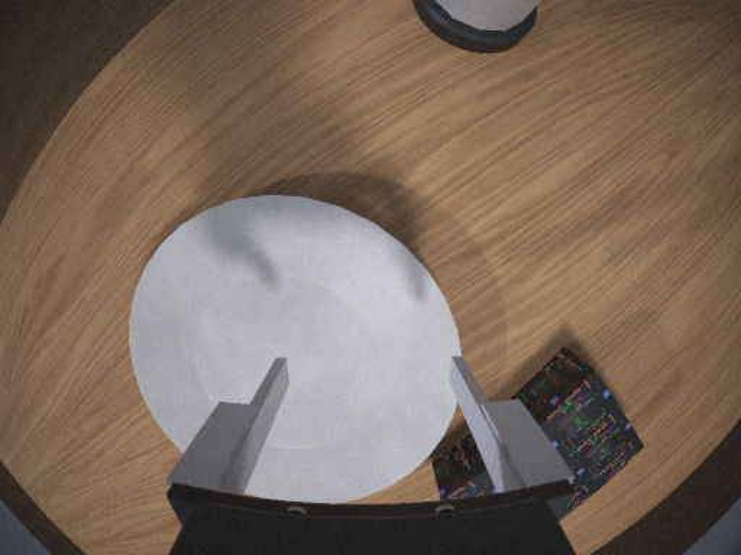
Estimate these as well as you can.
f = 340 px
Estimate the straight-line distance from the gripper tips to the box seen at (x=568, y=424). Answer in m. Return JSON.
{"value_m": 0.158}
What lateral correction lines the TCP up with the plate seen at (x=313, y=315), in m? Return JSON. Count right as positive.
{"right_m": -0.037}
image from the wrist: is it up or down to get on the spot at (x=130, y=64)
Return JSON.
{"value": "up"}
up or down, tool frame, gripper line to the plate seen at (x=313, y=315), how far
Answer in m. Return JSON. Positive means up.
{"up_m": 0.006}
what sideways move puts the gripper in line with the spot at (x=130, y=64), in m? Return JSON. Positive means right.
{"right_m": -0.193}
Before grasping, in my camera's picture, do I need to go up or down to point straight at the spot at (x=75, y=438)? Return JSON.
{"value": "down"}
